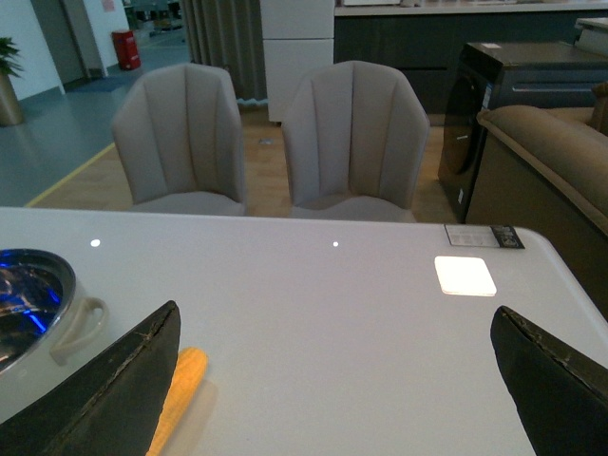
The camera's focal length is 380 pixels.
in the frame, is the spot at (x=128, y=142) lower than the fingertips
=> No.
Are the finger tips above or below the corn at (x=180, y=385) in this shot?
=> Above.
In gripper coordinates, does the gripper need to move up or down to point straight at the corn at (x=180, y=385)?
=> Down.
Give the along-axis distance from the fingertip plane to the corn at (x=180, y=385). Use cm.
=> 20.3 cm.
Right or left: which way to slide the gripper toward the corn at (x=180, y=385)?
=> Left.
